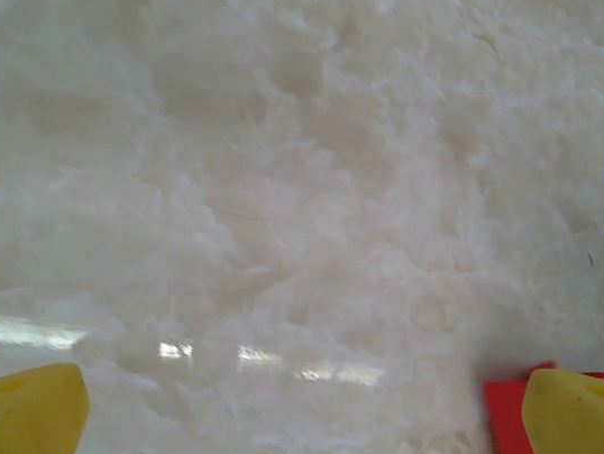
- Work out which of the surface at <89, 73> and the surface at <408, 99> is closer to the camera.
- The surface at <89, 73> is nearer the lens.
- How far off is the surface at <456, 143> from whoever took this picture?
- Its depth is about 13.1 inches.
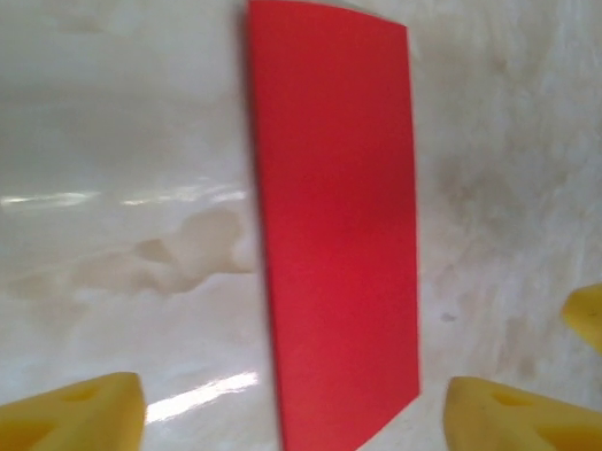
- Work out which of the surface at <372, 357> and the surface at <498, 406> is closer to the camera.
- The surface at <498, 406> is nearer the lens.
- How far off is the surface at <485, 169> from whoever took this picture?
- Its depth is about 10.6 inches.
